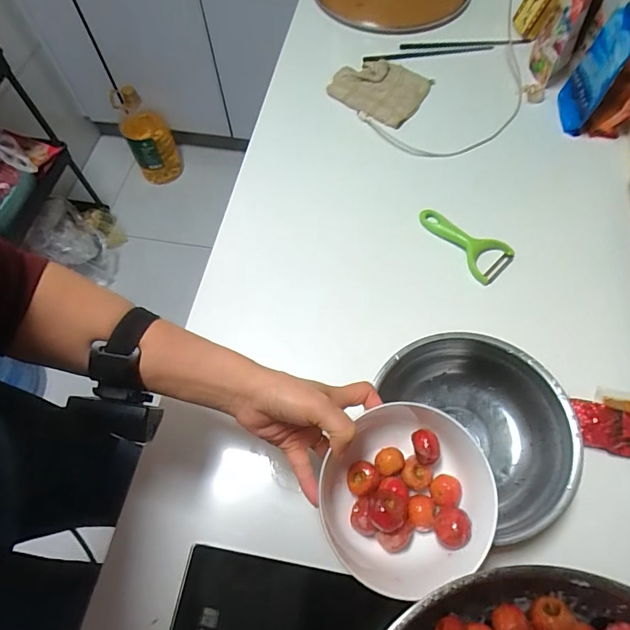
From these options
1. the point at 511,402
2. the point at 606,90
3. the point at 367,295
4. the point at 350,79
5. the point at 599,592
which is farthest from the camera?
the point at 367,295

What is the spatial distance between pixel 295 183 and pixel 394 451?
751 millimetres

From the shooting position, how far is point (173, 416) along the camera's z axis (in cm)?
50.3

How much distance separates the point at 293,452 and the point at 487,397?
244 millimetres

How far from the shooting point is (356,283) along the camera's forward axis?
106.7 cm

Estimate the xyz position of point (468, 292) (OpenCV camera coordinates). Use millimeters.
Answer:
(352, -52, 986)

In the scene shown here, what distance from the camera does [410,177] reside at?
0.758 m

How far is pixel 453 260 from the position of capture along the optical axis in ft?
3.094

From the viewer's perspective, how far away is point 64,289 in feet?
1.048

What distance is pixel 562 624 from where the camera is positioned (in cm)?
30.3

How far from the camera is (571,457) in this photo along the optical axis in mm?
410

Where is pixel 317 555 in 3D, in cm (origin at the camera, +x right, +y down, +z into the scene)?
(0.3, 24.1, 43.0)

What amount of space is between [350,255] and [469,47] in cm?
46.2

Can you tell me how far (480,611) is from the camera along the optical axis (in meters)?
0.333

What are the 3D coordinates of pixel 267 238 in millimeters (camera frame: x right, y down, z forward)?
(-128, -205, 1147)

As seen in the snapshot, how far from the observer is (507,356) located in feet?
1.515

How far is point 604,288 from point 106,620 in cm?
90.9

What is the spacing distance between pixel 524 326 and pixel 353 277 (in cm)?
39.8

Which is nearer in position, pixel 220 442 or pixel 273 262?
pixel 220 442

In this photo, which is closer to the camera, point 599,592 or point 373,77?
point 599,592

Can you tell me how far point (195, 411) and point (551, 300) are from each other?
28.86 inches

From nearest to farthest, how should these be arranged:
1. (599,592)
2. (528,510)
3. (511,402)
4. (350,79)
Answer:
(599,592) → (528,510) → (511,402) → (350,79)

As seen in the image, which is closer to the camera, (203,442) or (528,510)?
(528,510)
